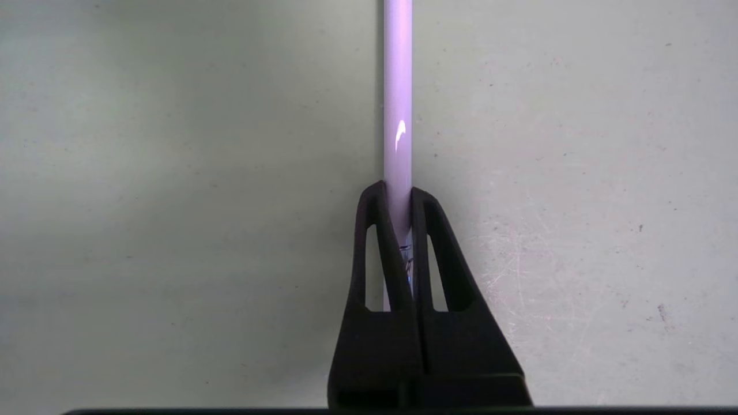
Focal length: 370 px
<question>For this image, determine the depth of the spot at pixel (184, 347). In cm, please.</question>
<answer>Approximately 14.3 centimeters.</answer>
<question>Find the real distance, not the image one, between the spot at pixel (513, 82) and the slim white pen located at (398, 86). In cm, please.</question>
<answer>The distance is about 4.2 centimeters.</answer>
<question>How far is the slim white pen located at (398, 86) from where the picture was taken in cm?</question>
<answer>Its depth is about 13.3 centimeters.</answer>
<question>Find the depth of the spot at pixel (513, 82). In cm, please.</question>
<answer>Its depth is about 13.4 centimeters.</answer>
<question>how far away is the spot at pixel (535, 81) from the camera in this shot
In cm, please.</question>
<answer>Looks like 13.4 centimeters.</answer>
<question>How far from the spot at pixel (535, 81) is the spot at pixel (622, 116) in cm?</question>
<answer>My estimate is 3.5 centimeters.</answer>
